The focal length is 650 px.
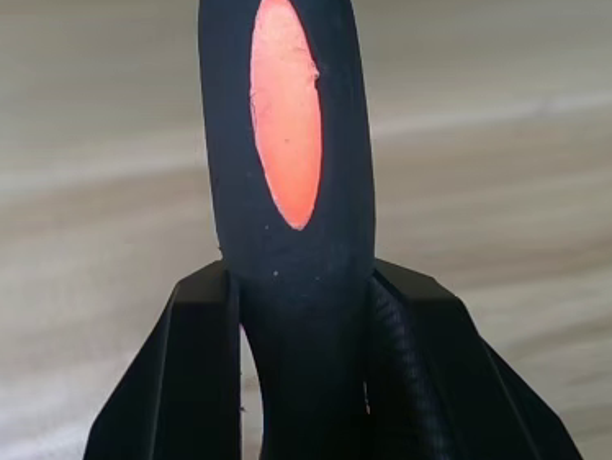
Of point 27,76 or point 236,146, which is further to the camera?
point 27,76

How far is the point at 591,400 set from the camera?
19.6 cm

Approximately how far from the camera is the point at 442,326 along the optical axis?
77mm

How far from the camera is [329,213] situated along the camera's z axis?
0.274ft

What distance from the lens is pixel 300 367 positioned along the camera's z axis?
85 mm

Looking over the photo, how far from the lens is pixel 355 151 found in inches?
3.38

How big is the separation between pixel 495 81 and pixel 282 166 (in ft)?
0.554

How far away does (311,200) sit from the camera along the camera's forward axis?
0.273ft

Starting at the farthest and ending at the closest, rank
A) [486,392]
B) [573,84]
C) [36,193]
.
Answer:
1. [573,84]
2. [36,193]
3. [486,392]

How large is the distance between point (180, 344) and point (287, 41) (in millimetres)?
40

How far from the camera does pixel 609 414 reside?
19.5 centimetres

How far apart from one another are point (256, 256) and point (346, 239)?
1.2 cm

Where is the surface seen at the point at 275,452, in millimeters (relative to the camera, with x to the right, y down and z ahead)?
(-4, 30, 89)

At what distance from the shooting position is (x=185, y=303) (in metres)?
0.078

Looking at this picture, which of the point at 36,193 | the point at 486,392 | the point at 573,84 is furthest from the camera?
the point at 573,84

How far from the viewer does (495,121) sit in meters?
0.225

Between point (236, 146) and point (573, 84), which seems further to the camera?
point (573, 84)

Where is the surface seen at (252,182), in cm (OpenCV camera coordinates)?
(-0.7, -0.6, 8.4)

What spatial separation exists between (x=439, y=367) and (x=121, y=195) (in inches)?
5.70

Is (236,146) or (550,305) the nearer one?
(236,146)

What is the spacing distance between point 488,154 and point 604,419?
8.8 cm

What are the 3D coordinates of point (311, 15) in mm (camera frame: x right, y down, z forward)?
(1, -28, 84)
